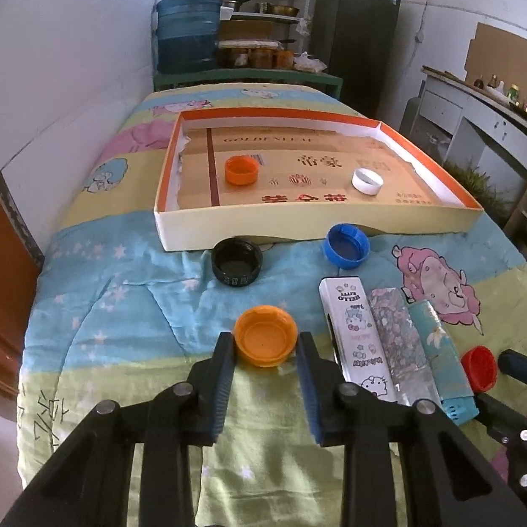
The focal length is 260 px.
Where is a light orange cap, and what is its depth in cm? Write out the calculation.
Position in the image: (266, 341)
Endpoints: (258, 306), (275, 367)
Size in pixels = √((275 - 258)² + (367 - 306)²) = 63 px
Actual size ≈ 3.1 cm
Distance = focal length × actual size / size in pixels = 260 × 3.1 / 63 = 12.8 cm
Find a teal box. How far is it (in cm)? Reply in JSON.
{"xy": [441, 357], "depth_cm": 11.1}
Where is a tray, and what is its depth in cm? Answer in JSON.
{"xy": [312, 226], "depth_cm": 17.0}
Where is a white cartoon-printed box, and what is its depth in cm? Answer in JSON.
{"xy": [355, 341], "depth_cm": 12.3}
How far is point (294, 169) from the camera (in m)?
0.24
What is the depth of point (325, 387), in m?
0.08
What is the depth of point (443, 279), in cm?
17.0
